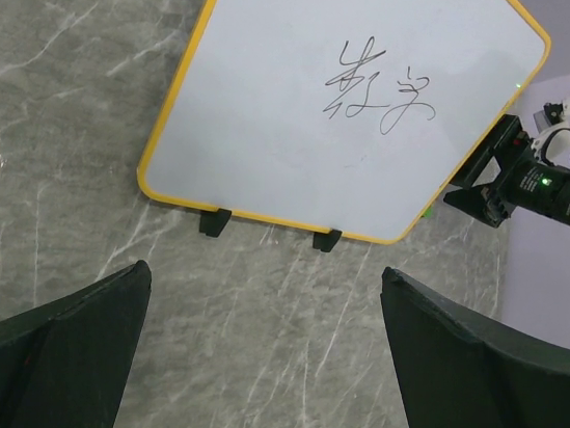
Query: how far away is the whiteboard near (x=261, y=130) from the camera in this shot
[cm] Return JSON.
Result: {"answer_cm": 33.8}
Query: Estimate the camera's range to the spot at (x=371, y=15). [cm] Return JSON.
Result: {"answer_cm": 31.5}
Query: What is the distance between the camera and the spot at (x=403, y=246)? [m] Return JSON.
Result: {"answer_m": 0.593}
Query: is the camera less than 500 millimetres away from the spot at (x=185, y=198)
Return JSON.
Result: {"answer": true}
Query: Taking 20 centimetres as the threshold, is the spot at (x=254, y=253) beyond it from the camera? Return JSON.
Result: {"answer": true}
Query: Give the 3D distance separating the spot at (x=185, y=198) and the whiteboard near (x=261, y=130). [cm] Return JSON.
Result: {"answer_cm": 8.7}
